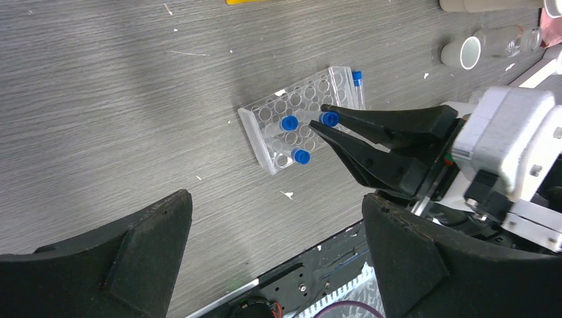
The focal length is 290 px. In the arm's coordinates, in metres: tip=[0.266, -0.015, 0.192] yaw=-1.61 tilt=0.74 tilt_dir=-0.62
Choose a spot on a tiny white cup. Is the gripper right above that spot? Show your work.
Tiny white cup: pixel (461, 51)
Where the gripper would land: (202, 137)
Gap right in the picture ≈ 0.359 m
Gap up in the picture ≈ 0.099 m
Picture right, in the arm's axes = (cos(yaw), sin(yaw)) = (cos(-1.61), sin(-1.61)) = (-0.039, -0.999)
Picture up, in the arm's axes = (-sin(yaw), cos(yaw)) = (0.999, -0.039)
Move = gap right * picture right + gap up * picture up = 0.359 * (-0.039, -0.999) + 0.099 * (0.999, -0.039) = (0.085, -0.363) m
Goal = tip + move = (0.266, -0.015) + (0.085, -0.363) = (0.351, -0.378) m
Distance to move = sqrt(0.085^2 + (-0.363)^2) = 0.373 m
Lined up (within 0.02 m)? 0.373 >= 0.02, so no
